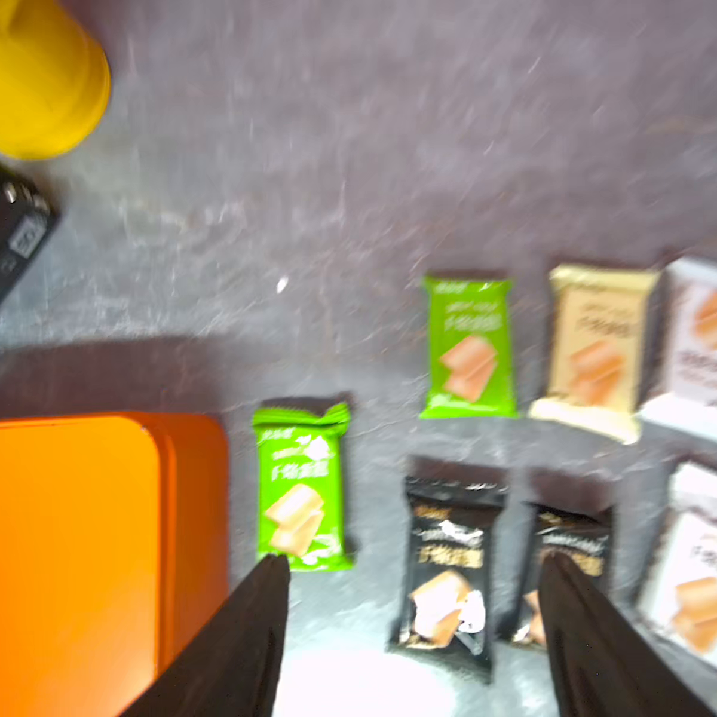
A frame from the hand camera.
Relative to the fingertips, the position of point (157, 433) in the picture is higher.
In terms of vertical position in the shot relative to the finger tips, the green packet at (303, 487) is further up.
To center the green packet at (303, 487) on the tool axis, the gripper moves 6 centimeters to the left and 7 centimeters down.
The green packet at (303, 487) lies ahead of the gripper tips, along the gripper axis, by 10 centimeters.
